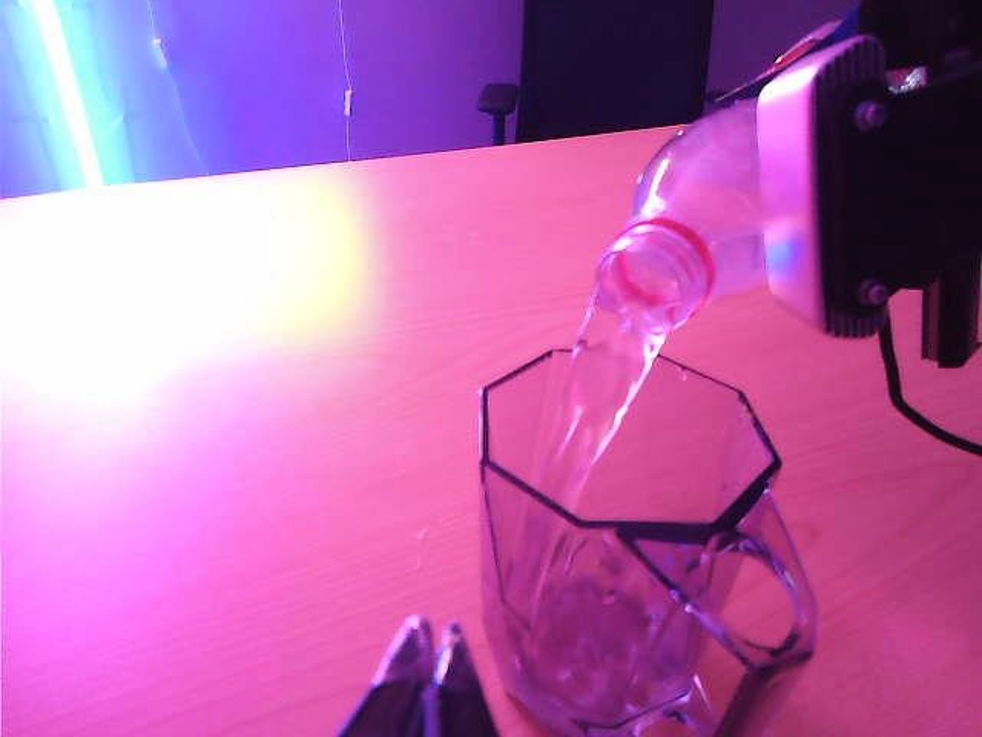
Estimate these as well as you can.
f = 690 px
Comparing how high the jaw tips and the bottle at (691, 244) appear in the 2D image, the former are lower.
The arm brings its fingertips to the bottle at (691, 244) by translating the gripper 61 mm to the right, 14 mm up and 127 mm forward.
